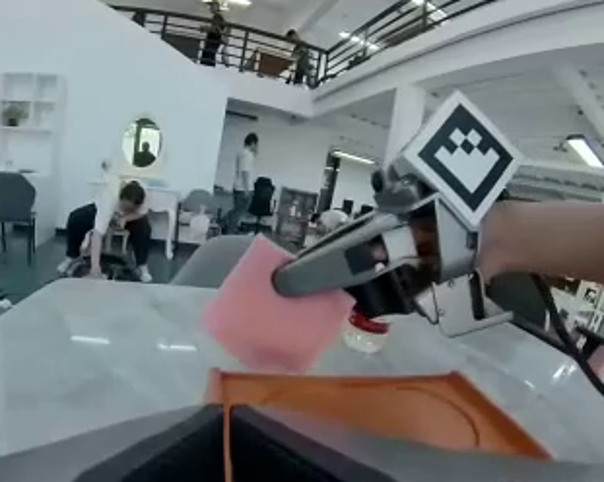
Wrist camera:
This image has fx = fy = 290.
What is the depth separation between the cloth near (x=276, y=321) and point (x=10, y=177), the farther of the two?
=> Around 1.28 meters.
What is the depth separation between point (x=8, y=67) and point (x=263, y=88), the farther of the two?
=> Around 2.67 meters.
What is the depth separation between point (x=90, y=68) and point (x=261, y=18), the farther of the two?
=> Around 4.07 meters.
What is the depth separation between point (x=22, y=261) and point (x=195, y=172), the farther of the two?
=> Around 1.48 meters.
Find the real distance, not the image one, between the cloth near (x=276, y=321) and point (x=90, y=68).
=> Around 3.66 meters.
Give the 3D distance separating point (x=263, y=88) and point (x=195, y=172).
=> Around 2.27 meters.
